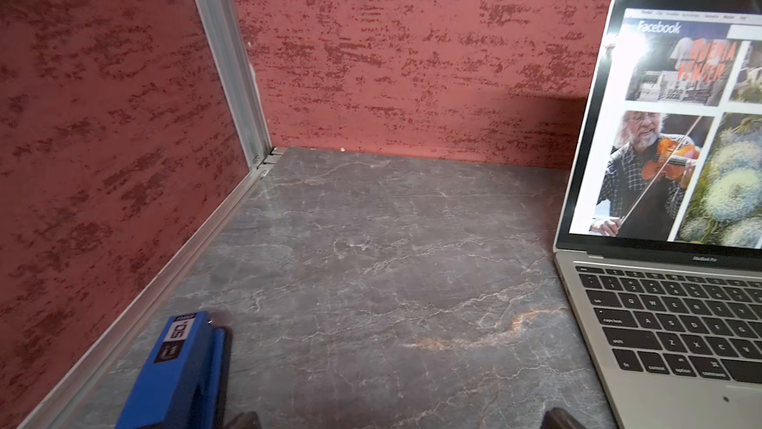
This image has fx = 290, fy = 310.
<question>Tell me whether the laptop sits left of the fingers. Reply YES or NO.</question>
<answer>NO</answer>
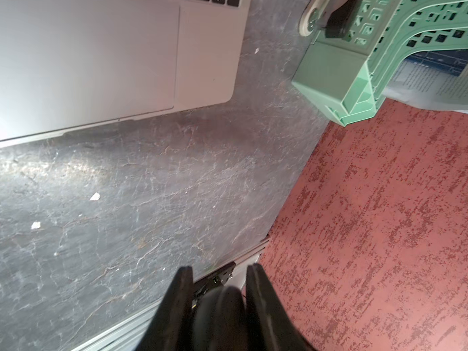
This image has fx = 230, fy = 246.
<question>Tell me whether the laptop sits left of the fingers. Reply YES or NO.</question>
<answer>YES</answer>
